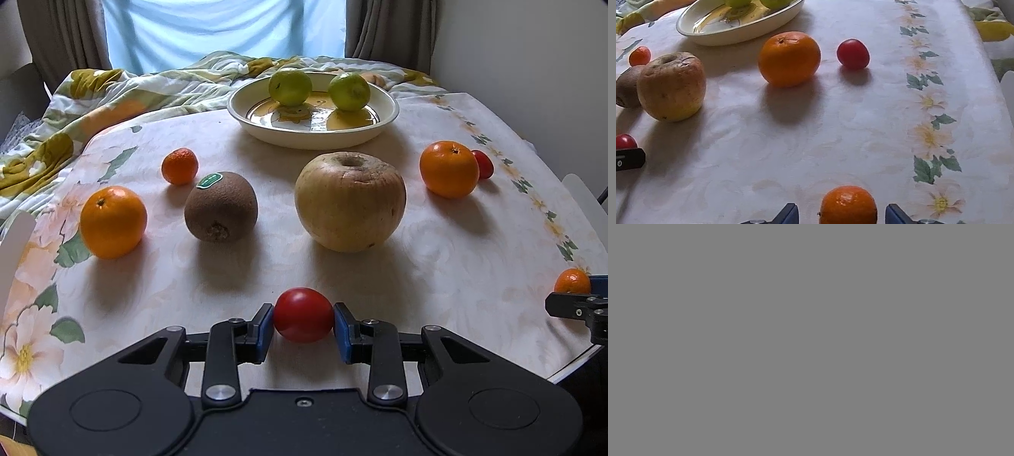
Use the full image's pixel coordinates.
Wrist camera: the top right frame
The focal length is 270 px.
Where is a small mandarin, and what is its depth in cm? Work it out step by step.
Position in the image: (847, 215)
Opposite edges: (819, 216), (877, 216)
Span in pixels = 877 - 819 = 58 px
Real span ≈ 2.9 cm
Distance = focal length · real span / span in pixels = 270 · 2.9 / 58 = 13.5 cm
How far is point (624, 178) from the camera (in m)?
0.191
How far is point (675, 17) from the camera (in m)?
0.399
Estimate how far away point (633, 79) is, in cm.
22.8
